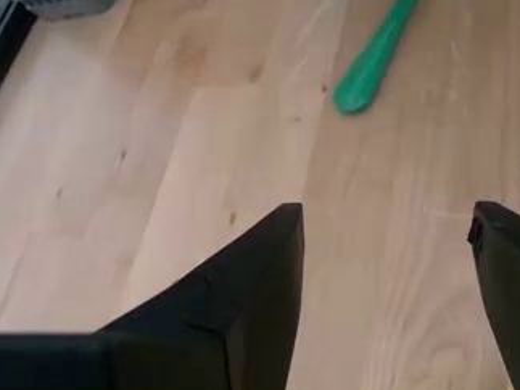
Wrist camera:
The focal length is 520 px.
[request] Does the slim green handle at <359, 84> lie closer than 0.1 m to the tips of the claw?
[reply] No.
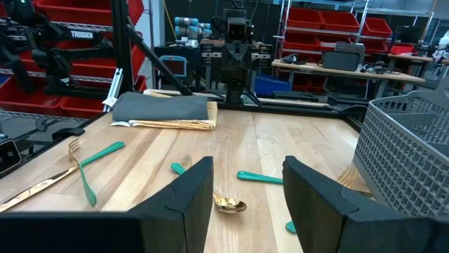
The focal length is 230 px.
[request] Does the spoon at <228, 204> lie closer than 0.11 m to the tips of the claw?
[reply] No.
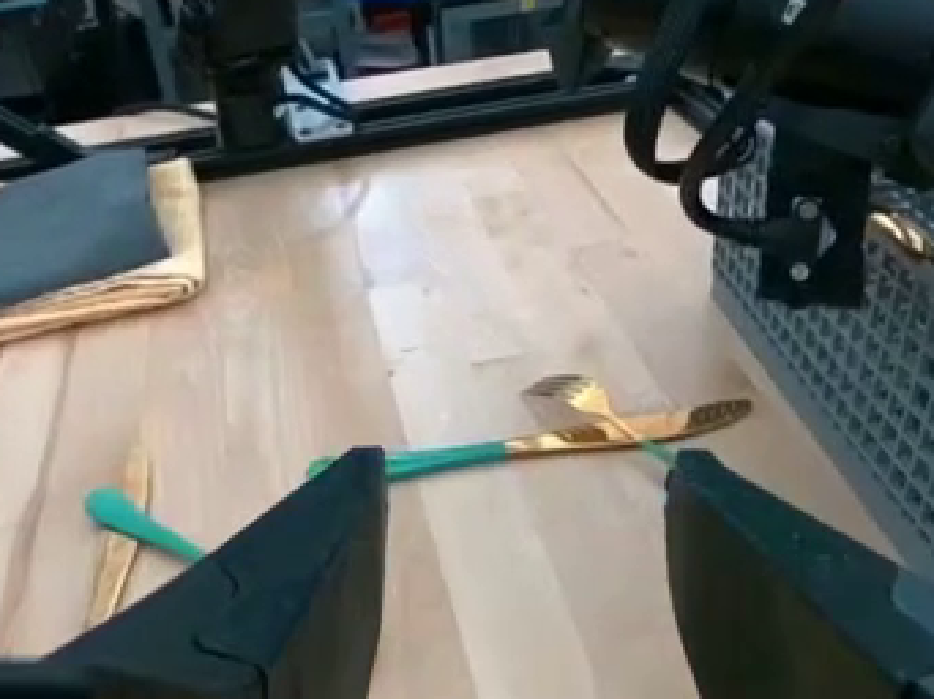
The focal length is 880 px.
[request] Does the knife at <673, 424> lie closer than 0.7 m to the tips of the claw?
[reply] Yes.
